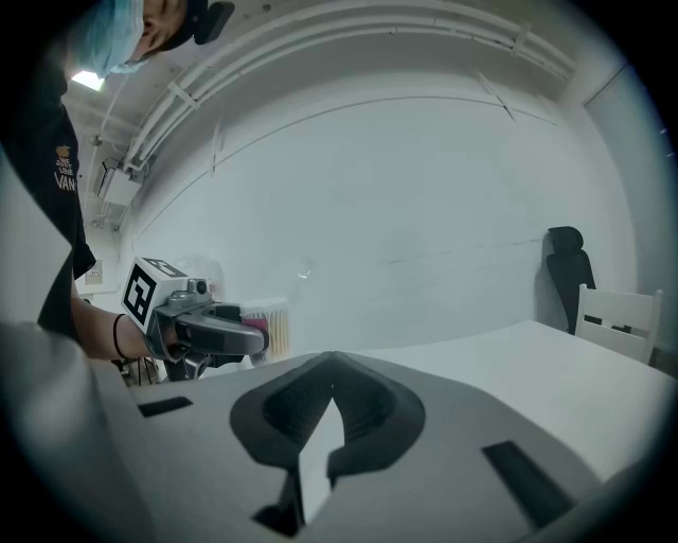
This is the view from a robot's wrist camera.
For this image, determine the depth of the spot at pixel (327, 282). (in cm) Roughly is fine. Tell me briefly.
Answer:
The depth at the spot at pixel (327, 282) is 82cm.
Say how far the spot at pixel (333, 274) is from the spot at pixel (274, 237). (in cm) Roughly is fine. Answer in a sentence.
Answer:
The distance from the spot at pixel (333, 274) to the spot at pixel (274, 237) is 41cm.
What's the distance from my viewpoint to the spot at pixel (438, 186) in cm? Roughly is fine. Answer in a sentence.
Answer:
Along the camera's viewing axis, the spot at pixel (438, 186) is 69cm out.
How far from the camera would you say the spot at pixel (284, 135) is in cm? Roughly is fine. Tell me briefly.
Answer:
The spot at pixel (284, 135) sits 88cm from the camera.
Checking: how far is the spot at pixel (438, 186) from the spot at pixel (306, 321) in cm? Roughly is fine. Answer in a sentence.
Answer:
Measured point to point, the spot at pixel (438, 186) and the spot at pixel (306, 321) are 101cm apart.
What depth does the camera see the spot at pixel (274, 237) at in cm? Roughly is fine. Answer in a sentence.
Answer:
The camera sees the spot at pixel (274, 237) at a depth of 89cm.
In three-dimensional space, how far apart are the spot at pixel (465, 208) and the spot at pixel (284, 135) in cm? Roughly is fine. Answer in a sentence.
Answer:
The spot at pixel (465, 208) and the spot at pixel (284, 135) sit about 122cm from each other.
